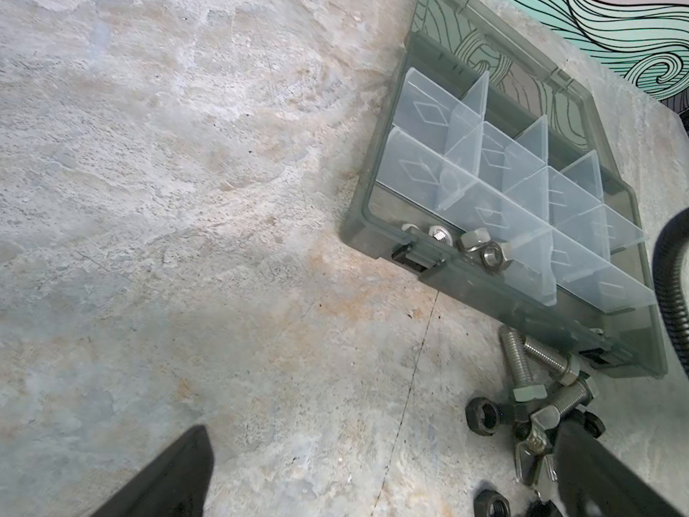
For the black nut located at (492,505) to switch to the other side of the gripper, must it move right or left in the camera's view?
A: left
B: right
A: left
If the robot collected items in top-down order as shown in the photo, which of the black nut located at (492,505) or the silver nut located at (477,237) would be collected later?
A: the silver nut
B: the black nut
B: the black nut
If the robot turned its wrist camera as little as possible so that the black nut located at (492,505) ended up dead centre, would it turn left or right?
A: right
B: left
A: right
